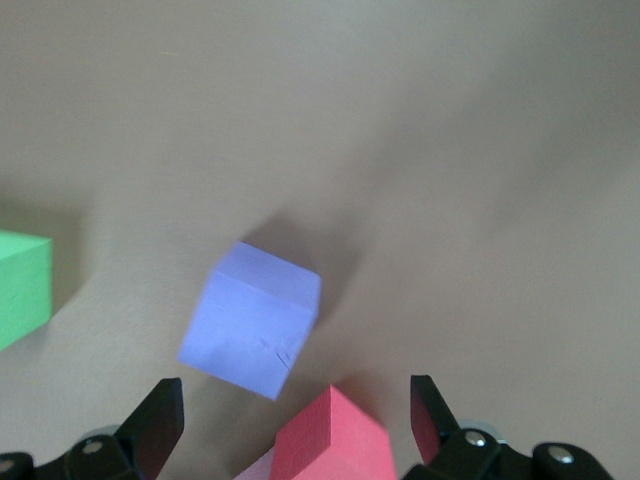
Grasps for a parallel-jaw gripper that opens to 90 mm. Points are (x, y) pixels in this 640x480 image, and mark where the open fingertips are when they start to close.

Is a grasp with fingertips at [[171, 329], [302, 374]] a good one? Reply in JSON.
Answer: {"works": true}

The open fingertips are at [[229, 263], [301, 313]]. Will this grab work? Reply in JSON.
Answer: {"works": false, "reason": "too_narrow"}

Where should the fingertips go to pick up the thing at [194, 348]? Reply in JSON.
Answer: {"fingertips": [[191, 288], [315, 338]]}

